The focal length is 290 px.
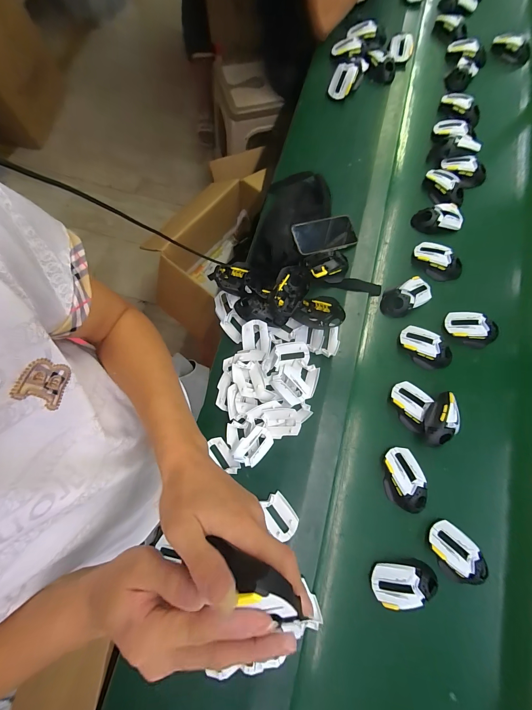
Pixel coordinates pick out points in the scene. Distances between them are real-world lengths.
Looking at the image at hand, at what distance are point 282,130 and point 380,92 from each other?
46.8 centimetres

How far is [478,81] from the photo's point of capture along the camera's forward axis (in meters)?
0.90

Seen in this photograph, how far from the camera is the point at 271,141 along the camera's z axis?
1209 millimetres

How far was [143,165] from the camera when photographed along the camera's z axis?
4.938 feet

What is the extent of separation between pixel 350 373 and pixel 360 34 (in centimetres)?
98.5

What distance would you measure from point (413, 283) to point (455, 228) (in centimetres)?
19.9

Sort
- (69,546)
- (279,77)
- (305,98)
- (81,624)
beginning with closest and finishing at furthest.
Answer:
1. (81,624)
2. (69,546)
3. (305,98)
4. (279,77)

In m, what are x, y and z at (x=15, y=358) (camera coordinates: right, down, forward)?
(-0.177, 0.002, 0.201)

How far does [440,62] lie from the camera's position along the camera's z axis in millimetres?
846

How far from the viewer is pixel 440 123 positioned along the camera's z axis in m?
0.76

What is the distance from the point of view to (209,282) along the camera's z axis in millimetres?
1007

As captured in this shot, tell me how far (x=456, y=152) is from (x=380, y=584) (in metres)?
0.97

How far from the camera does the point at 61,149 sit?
1399mm

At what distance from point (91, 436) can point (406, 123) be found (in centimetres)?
104.5

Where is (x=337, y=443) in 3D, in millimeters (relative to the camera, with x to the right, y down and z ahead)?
(147, 181, 585)

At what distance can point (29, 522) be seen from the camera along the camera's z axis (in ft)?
0.70

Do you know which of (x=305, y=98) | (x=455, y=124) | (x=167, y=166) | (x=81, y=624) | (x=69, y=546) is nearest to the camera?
(x=81, y=624)

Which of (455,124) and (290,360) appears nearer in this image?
(290,360)

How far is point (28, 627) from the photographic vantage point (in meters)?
0.24

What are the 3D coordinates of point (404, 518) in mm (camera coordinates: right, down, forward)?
(261, 309, 540)

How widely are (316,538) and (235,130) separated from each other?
1.45m

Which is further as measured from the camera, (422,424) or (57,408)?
(422,424)

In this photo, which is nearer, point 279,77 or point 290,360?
point 290,360
